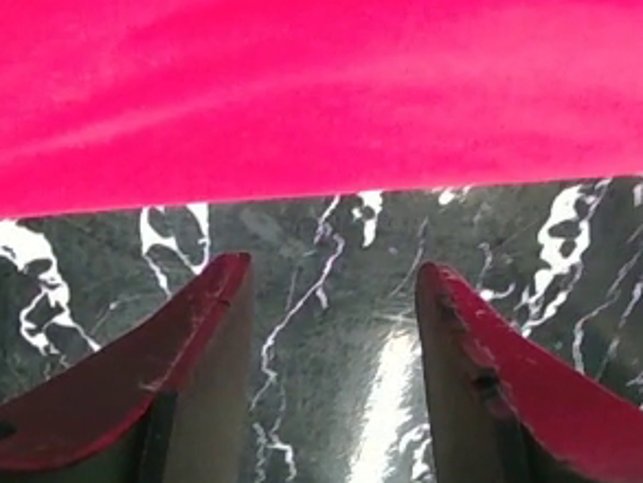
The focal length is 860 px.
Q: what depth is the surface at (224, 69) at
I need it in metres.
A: 0.267 m
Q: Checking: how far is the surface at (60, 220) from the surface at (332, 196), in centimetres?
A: 9.6 cm
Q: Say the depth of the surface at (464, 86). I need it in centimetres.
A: 29.8 cm
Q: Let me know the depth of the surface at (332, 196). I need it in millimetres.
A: 318 mm
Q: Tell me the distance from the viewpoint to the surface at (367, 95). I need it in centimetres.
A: 29.0 cm
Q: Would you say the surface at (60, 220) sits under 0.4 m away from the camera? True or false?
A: true
